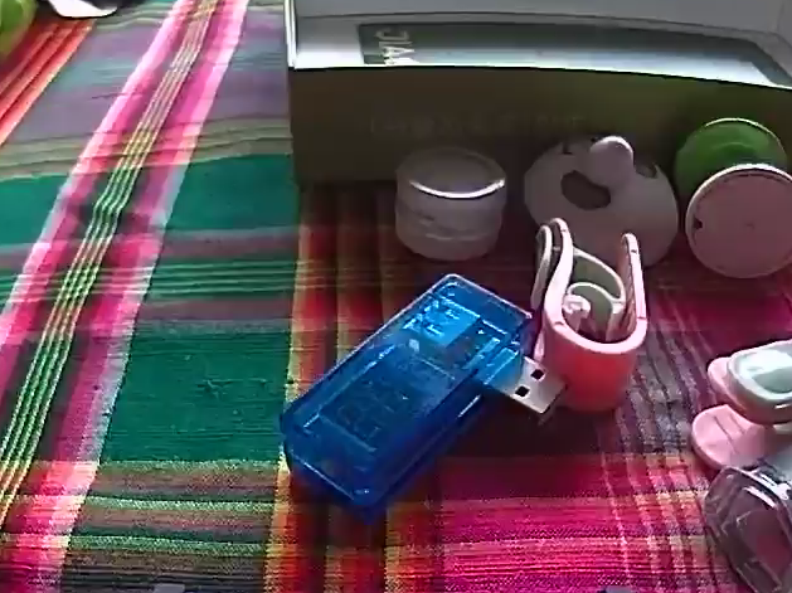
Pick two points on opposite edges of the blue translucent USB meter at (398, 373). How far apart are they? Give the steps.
Physical size ≈ 2.6 cm
Edges: (374, 333), (444, 448)
Size in pixels = √((444 - 374)² + (448 - 333)²) = 135 px
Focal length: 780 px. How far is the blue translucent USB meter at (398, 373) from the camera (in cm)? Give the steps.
Depth = focal length × physical size / size in pixels = 780 × 2.6 / 135 = 15.0 cm
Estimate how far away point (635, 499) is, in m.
0.142
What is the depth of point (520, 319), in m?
0.154
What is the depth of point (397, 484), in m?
0.139
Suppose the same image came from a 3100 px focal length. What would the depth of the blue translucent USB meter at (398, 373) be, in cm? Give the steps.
Depth = focal length × physical size / size in pixels = 3100 × 2.6 / 135 = 59.7 cm
